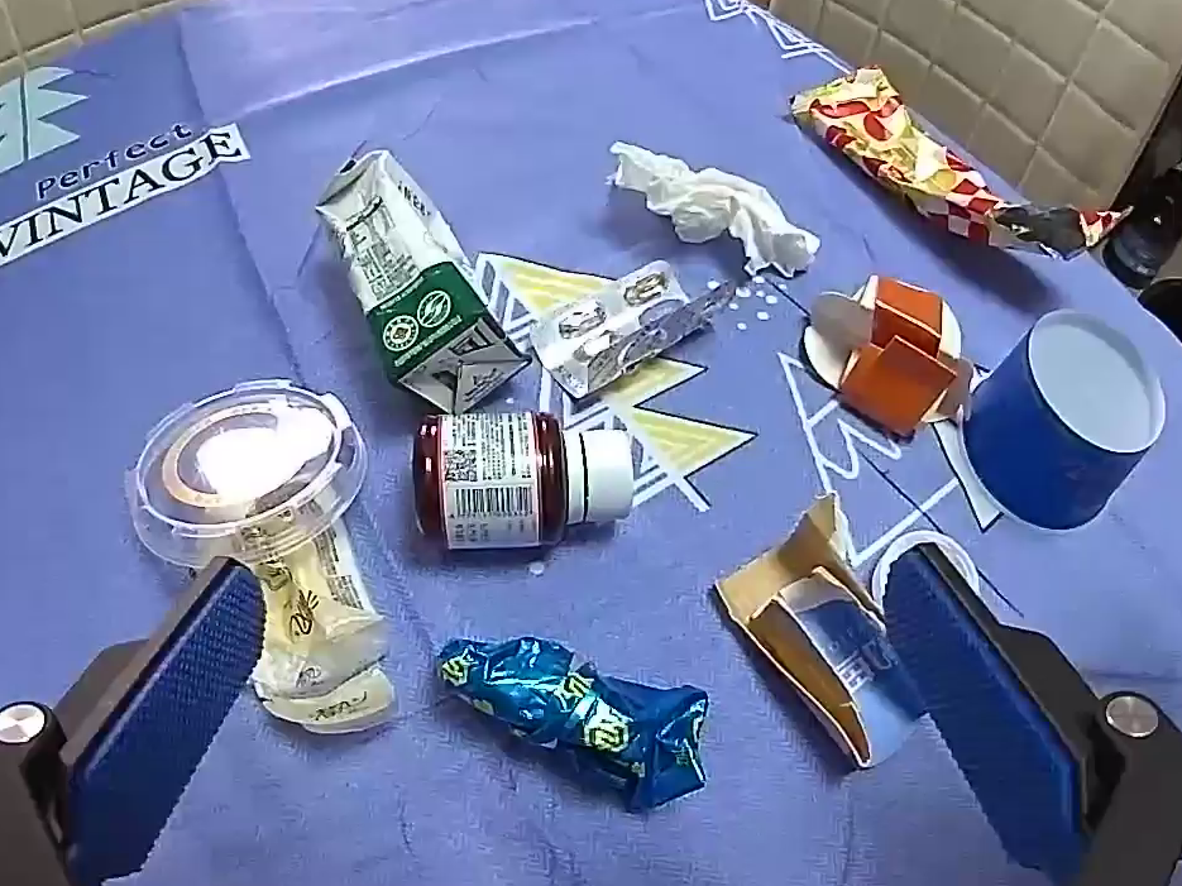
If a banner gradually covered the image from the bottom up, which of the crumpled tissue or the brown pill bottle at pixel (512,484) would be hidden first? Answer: The brown pill bottle
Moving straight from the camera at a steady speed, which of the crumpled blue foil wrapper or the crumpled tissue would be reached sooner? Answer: The crumpled blue foil wrapper
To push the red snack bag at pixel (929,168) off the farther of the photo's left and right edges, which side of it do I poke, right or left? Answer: Right
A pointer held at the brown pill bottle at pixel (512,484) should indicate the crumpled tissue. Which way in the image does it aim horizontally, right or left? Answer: Right
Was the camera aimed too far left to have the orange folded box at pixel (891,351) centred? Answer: Yes
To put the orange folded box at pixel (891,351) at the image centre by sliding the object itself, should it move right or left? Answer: Left
